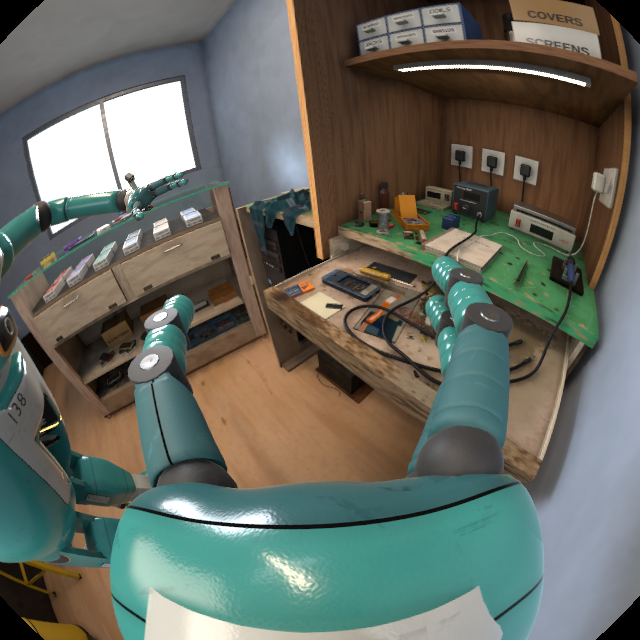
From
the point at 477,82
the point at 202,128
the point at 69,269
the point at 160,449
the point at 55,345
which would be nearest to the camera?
the point at 160,449

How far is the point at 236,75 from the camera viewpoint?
125.8 cm

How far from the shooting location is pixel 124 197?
0.520 metres

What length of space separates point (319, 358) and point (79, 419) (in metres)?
1.830

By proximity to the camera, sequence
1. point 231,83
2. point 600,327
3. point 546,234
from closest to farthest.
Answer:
point 600,327 < point 546,234 < point 231,83

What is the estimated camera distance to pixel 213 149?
2.041 m

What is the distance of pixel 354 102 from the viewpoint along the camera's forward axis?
42.5cm

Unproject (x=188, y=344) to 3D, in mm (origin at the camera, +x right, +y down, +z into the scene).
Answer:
(-64, 12, 112)

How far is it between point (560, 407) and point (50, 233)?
3220 millimetres

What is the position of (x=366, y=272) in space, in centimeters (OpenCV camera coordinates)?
(9.6, -9.8, 51.2)

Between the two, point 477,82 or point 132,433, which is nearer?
point 477,82

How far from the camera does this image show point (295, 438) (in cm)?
110.5

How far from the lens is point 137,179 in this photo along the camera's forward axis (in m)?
1.745

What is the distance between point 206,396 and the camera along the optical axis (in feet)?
4.359

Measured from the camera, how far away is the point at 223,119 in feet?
5.628

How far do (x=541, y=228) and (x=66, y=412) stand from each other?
284.4 centimetres

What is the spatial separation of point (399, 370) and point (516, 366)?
180 mm

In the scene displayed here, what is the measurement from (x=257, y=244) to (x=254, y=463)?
97.4cm

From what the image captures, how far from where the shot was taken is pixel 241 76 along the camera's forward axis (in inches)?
48.49

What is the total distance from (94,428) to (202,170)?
8.100ft

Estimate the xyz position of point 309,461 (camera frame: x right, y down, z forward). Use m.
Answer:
(-0.047, 0.628, 1.009)

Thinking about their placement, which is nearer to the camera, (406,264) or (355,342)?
(355,342)

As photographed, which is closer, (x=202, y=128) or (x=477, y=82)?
(x=477, y=82)
